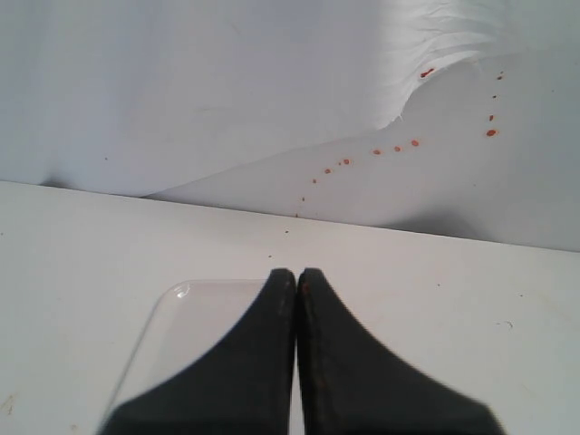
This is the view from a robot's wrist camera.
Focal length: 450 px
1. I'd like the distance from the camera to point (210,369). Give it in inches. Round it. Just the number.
3
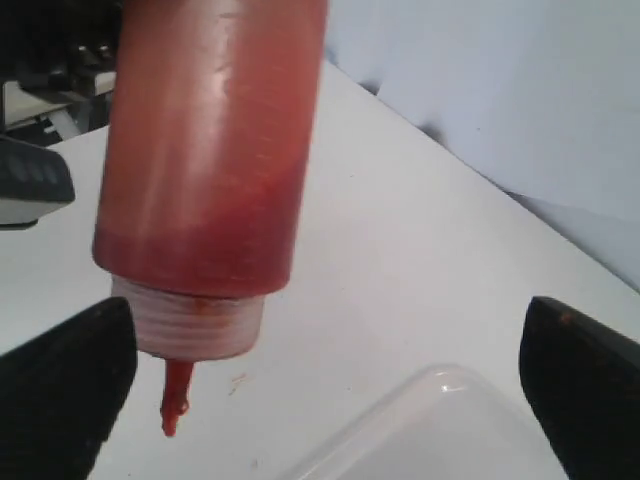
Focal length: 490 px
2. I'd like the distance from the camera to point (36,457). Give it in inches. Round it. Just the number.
3
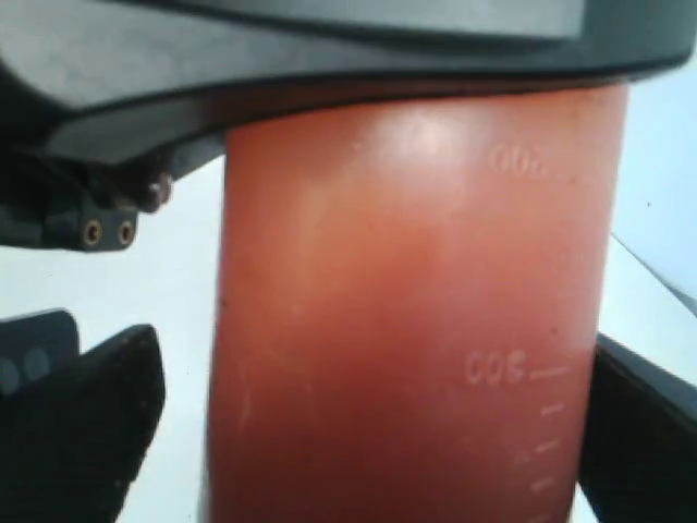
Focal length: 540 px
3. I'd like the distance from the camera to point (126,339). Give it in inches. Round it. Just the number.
4
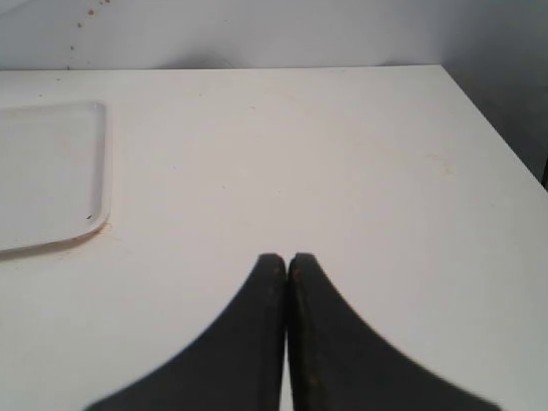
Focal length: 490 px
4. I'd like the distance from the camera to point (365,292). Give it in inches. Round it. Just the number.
14
